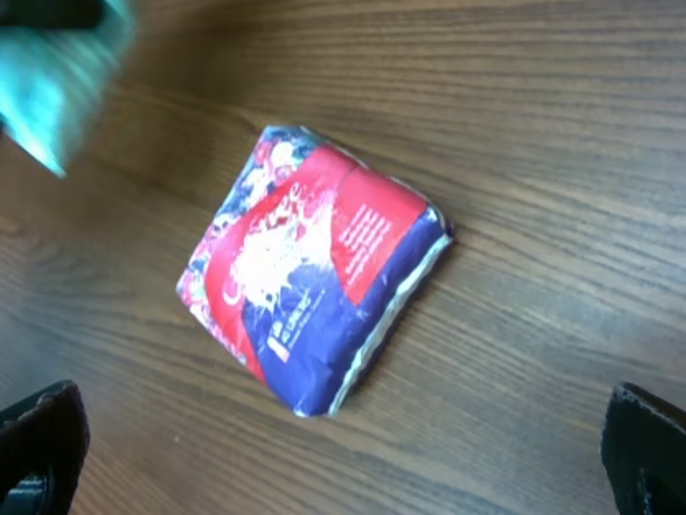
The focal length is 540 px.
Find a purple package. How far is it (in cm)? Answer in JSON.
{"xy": [325, 241], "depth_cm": 28.4}
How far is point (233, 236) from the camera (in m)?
0.313
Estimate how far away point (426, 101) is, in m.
0.333
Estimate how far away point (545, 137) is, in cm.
29.5
